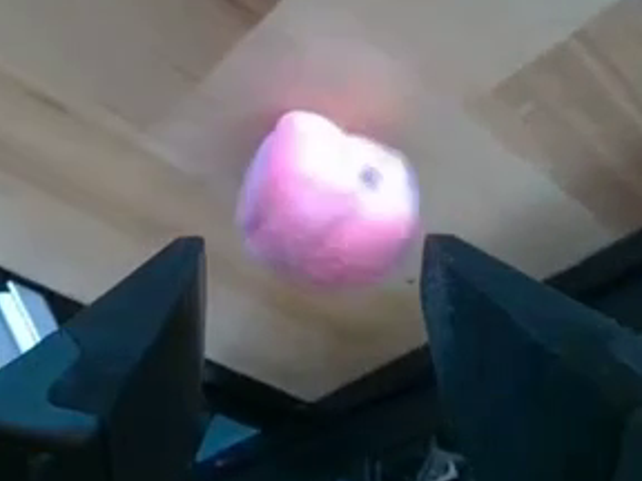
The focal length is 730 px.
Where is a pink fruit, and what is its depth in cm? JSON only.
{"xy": [326, 210], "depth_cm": 12.1}
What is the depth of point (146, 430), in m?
0.07
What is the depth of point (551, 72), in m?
0.12
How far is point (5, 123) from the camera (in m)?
0.13
